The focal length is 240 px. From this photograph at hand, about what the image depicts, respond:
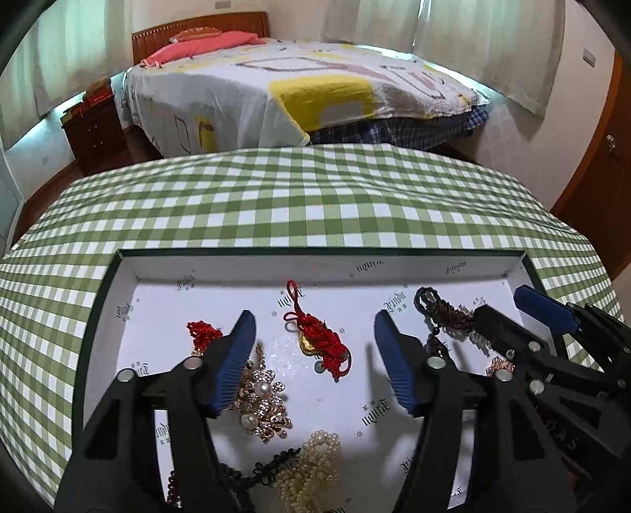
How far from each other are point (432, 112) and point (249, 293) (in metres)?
0.753

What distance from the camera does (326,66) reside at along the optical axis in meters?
0.428

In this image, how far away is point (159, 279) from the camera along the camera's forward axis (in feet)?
0.507

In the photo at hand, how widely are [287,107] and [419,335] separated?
12.45 inches

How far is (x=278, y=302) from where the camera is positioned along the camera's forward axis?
6.15 inches

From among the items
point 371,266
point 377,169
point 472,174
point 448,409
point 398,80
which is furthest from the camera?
point 398,80

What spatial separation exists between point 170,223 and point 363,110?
0.380 meters

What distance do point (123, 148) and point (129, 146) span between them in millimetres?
57

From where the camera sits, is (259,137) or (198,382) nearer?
(198,382)

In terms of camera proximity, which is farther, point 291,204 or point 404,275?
point 291,204

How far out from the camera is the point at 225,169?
0.841 feet

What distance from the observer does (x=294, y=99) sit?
293 millimetres

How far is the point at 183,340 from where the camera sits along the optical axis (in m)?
0.133

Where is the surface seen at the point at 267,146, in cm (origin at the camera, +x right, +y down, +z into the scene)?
(-7.1, -15.7, 32.6)

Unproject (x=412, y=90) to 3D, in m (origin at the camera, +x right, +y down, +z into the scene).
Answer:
(0.267, -0.452, 0.519)

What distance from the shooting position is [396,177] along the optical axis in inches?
11.66

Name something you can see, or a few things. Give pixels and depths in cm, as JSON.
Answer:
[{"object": "white-lined box", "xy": [130, 272], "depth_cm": 14.4}]

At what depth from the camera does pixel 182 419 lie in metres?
0.048
